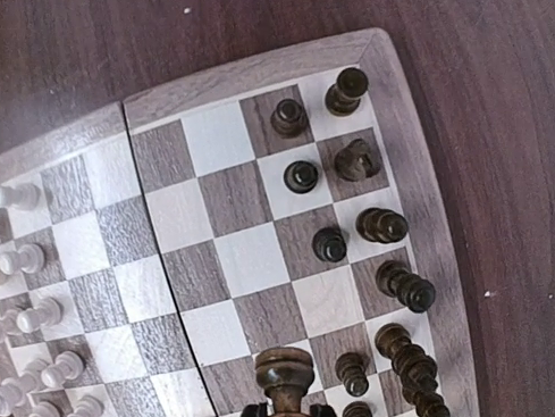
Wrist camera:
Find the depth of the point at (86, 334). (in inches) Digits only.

7.3

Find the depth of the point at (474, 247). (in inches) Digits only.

8.2

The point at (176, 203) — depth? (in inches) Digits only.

7.2

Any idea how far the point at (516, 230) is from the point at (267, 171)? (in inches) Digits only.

6.3

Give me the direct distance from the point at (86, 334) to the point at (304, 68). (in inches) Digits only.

7.1

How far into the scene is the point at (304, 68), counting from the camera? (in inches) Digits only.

7.2

